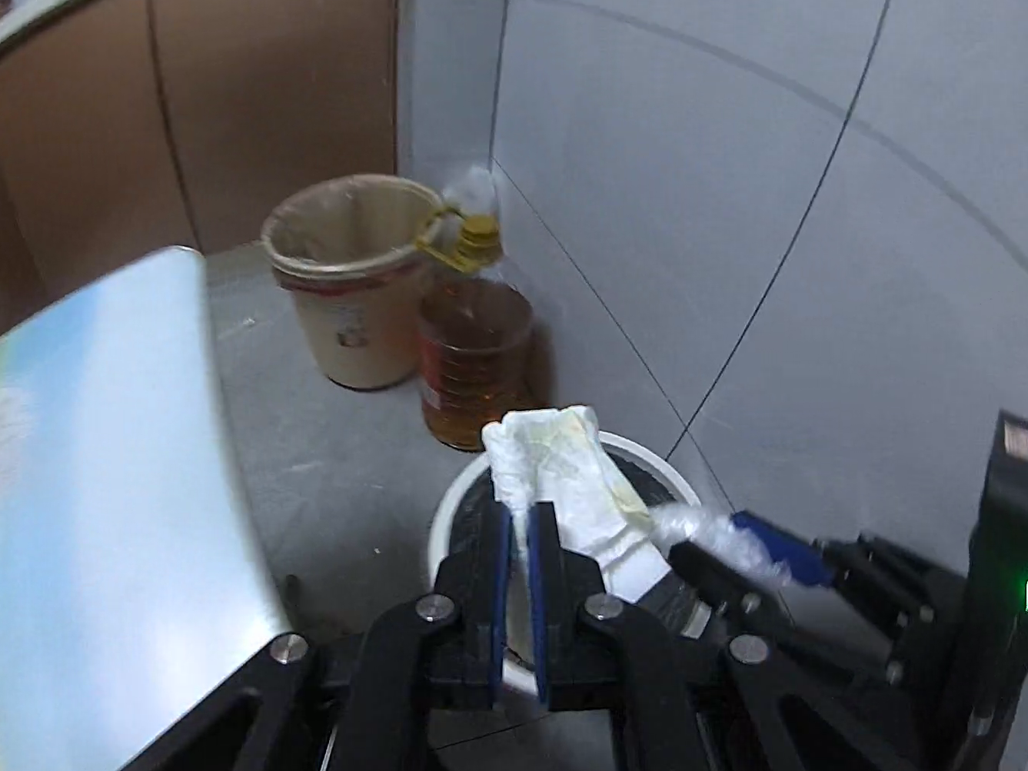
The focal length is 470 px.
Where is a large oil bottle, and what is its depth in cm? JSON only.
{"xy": [473, 358], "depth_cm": 57.7}
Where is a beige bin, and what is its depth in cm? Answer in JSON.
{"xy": [350, 304], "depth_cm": 59.9}
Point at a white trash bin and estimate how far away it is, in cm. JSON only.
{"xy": [450, 512], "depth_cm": 37.8}
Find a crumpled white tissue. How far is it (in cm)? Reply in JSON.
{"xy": [573, 481], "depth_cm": 14.3}
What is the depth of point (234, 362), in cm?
78.1
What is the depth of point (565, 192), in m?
0.536
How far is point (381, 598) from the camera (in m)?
0.563
